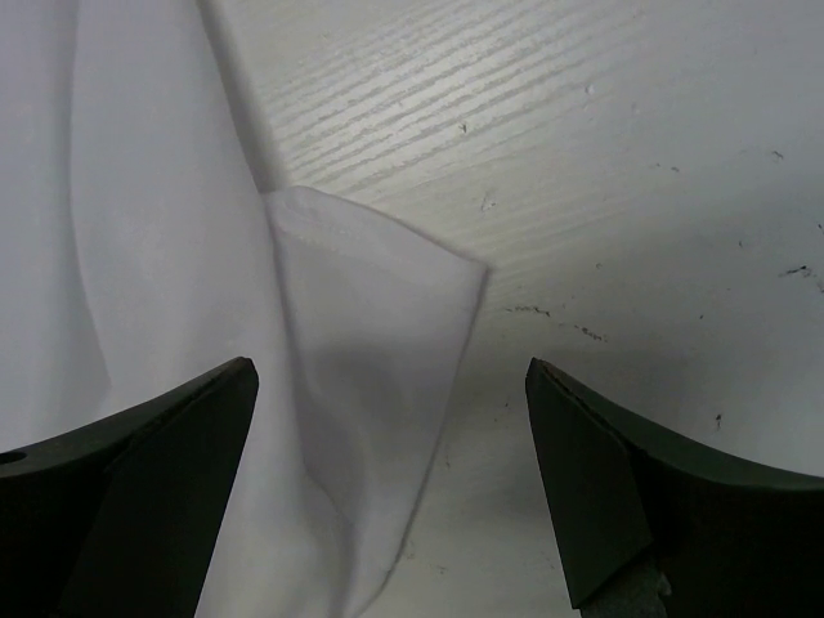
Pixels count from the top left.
[request] In the approach direction, what's the distance between the fingertips and the white cloth at (149,264)? (Unit: cm) Leave out the unit.
[reply] 6.4
[request] Is the white cloth at (149,264) left or right of the robot hand?
[reply] left
